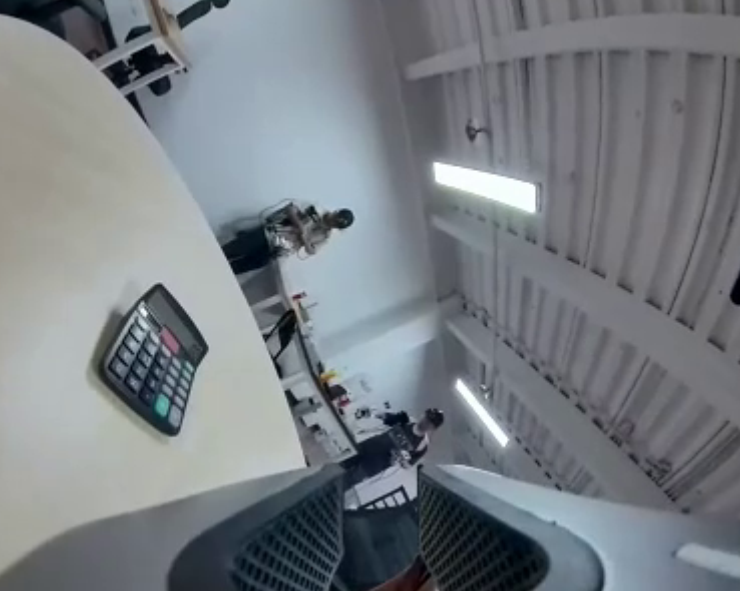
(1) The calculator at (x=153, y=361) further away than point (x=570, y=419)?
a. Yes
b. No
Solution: b. No
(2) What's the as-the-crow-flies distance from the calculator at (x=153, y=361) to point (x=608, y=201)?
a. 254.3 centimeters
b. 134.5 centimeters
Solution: a. 254.3 centimeters
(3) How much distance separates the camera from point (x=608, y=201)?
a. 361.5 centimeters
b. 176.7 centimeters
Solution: b. 176.7 centimeters
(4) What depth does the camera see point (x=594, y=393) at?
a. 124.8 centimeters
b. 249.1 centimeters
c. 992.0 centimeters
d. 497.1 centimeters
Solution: b. 249.1 centimeters
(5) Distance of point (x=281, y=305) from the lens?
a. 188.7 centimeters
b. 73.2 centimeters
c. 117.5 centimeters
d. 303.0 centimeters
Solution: d. 303.0 centimeters
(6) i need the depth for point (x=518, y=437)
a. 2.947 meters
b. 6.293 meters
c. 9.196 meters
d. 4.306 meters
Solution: d. 4.306 meters
